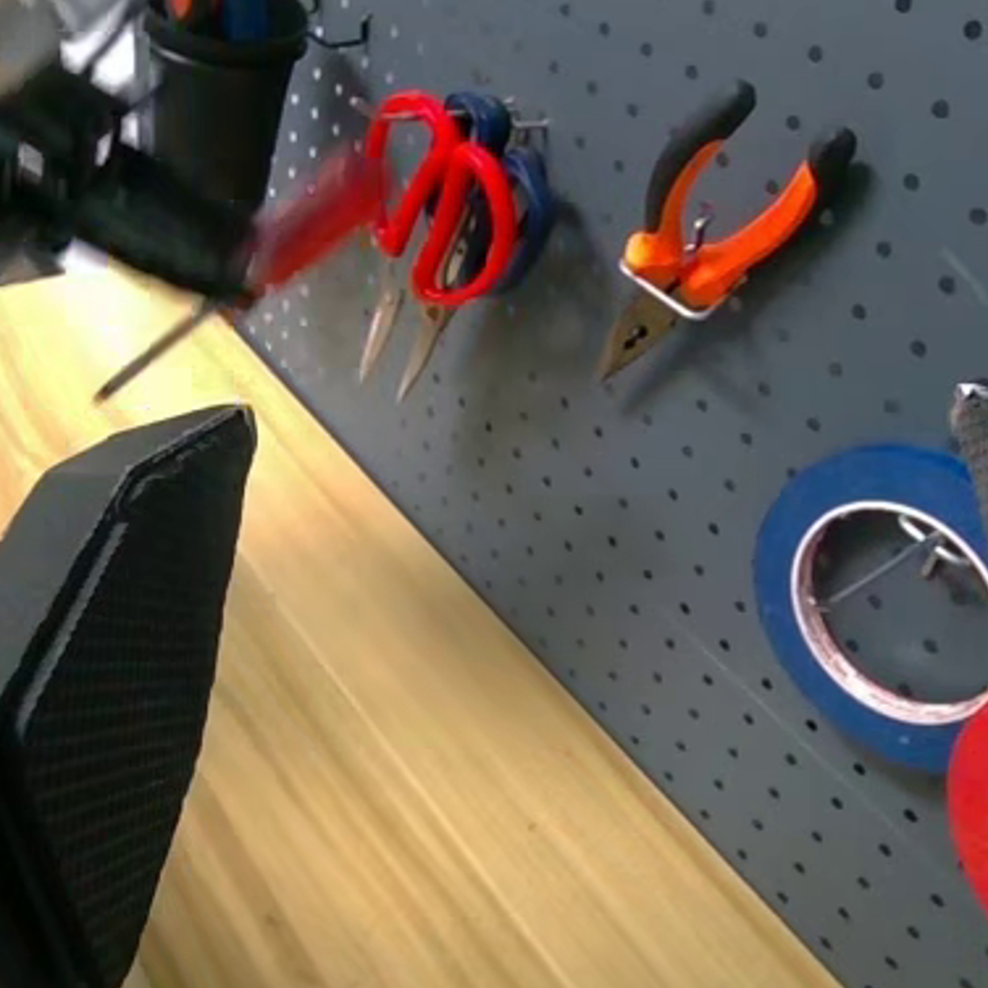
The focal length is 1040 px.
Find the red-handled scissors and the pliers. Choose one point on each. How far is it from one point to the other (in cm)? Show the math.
Red-handled scissors: at (455, 164), depth ≈ 42.9 cm
Pliers: at (681, 277), depth ≈ 38.0 cm
Difference across the image ≈ 10.0 cm
Depth difference = 42.9 − 38.0 = 4.9 cm
Distance = √(difference across the image² + depth difference²) = √(10.0² + 4.9²) = 11.1 cm
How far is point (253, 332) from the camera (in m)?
0.76
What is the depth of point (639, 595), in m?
0.52
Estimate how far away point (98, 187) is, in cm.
37.0
